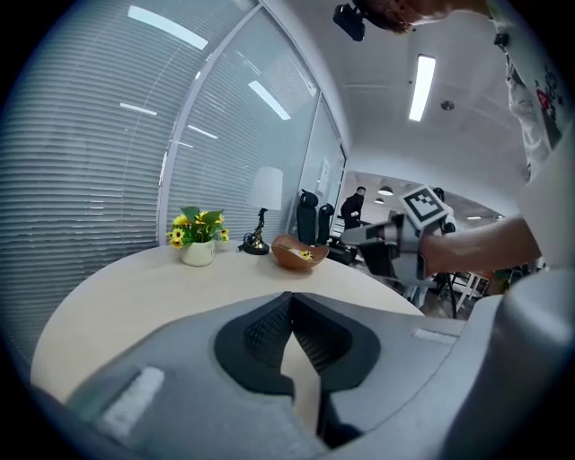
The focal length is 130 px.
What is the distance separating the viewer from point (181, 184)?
0.495 metres

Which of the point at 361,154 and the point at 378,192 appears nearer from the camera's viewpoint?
the point at 361,154

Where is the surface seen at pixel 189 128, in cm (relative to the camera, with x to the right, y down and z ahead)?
(-43.5, -43.1, 43.5)

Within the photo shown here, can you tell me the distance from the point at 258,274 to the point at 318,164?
1.584 meters

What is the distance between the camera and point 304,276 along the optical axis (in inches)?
19.19

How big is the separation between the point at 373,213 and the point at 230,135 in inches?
157.45

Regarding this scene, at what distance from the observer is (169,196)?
1.523 feet

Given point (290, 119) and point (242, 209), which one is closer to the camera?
point (242, 209)

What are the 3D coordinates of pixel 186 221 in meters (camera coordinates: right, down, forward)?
(-0.317, -0.019, 0.363)

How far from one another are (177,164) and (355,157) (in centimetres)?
349.6

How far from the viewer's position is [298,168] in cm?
125.7

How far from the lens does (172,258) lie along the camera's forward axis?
372 mm

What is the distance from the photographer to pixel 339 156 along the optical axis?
2387mm

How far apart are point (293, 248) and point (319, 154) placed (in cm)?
141.5

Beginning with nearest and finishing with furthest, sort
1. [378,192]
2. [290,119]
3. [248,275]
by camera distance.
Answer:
[248,275] < [290,119] < [378,192]

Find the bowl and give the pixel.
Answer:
(300,253)

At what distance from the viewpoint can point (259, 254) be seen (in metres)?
0.592

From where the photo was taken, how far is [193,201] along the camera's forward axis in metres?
0.567
